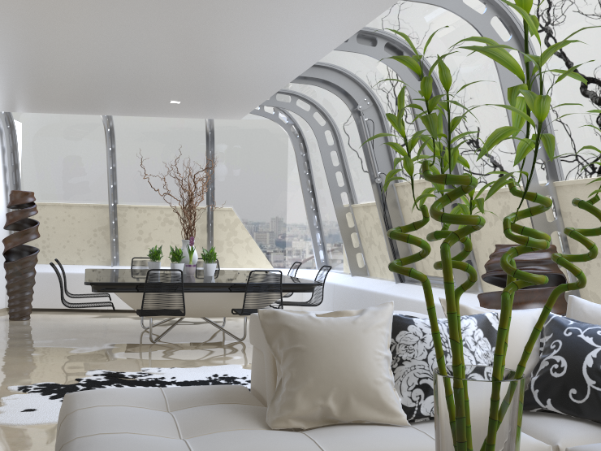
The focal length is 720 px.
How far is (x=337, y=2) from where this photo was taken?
5098 millimetres

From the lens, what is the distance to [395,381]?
3.04 metres

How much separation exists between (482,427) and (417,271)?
365 mm

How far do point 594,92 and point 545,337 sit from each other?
2.54 m

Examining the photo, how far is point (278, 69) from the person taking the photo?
23.5ft

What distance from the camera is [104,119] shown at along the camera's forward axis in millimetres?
10971

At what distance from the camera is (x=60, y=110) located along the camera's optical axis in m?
9.88

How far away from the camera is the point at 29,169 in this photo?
1157 centimetres

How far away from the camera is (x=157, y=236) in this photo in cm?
1184

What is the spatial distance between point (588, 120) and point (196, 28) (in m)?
3.11

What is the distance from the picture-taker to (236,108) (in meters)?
9.38

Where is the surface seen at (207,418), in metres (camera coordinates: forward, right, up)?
(2.95, -0.38, -0.79)

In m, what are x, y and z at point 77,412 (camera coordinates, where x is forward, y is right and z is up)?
(3.06, -0.94, -0.79)

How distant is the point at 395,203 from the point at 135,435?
626 cm

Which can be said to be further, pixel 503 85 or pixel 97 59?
pixel 97 59

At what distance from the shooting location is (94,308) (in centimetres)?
1145

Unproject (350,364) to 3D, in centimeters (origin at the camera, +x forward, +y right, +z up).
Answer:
(290, 20, -56)

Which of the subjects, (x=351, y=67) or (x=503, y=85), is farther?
(x=351, y=67)

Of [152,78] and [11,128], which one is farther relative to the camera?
[11,128]

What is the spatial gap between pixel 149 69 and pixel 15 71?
4.86 ft

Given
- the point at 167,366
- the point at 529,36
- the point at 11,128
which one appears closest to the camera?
the point at 529,36

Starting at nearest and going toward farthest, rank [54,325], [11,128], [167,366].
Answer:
[167,366] < [54,325] < [11,128]

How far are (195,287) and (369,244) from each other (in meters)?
3.16
